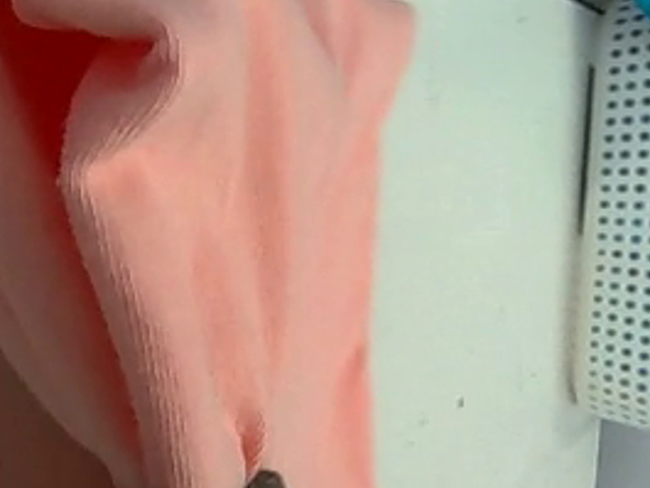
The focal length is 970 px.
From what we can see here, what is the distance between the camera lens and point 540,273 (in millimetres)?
625

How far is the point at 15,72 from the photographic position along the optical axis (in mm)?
123

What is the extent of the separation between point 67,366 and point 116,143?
0.031 meters

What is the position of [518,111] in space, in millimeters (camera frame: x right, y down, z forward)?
(105, -71, 550)

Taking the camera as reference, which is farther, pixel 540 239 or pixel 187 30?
pixel 540 239

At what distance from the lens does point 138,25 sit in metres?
0.116

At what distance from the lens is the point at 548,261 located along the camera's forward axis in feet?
2.085

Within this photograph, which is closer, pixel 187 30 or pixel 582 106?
pixel 187 30

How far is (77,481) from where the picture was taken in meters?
0.231

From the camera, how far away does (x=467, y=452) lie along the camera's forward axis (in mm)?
515

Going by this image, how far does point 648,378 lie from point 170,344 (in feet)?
2.070

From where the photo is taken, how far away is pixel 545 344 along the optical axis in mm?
657

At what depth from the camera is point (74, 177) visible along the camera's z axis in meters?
0.106

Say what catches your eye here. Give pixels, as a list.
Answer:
- salmon t-shirt (204, 153)

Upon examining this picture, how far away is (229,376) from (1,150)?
4.0cm

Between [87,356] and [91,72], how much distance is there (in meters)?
0.035

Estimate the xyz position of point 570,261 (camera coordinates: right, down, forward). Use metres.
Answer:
(0.171, 0.014, 0.692)
